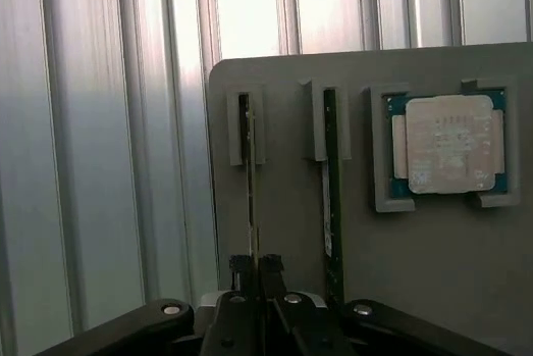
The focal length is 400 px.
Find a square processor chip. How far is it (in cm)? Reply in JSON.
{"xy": [454, 146], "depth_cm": 17.5}
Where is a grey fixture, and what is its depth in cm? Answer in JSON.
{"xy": [290, 201], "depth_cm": 19.1}
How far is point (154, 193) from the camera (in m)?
0.20
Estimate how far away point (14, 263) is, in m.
0.21
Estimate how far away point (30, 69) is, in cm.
20.6
